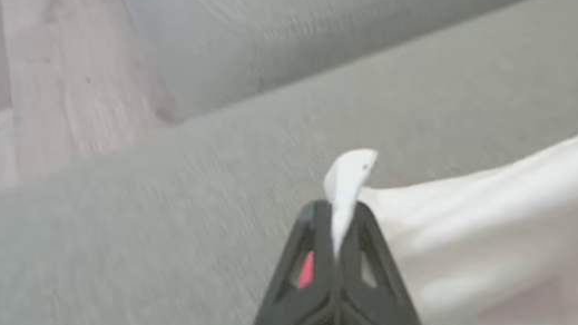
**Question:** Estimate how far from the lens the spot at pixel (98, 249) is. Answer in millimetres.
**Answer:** I'd say 245 millimetres.

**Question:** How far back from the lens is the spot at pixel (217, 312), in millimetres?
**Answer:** Around 205 millimetres.

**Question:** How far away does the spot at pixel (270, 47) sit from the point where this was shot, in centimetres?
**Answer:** Approximately 46.0 centimetres.

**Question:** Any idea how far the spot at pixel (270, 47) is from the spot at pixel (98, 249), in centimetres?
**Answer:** Approximately 26.3 centimetres.

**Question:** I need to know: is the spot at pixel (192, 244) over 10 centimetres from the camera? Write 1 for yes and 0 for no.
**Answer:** 1

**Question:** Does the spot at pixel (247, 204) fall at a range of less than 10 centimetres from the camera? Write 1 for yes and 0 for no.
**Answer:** 0

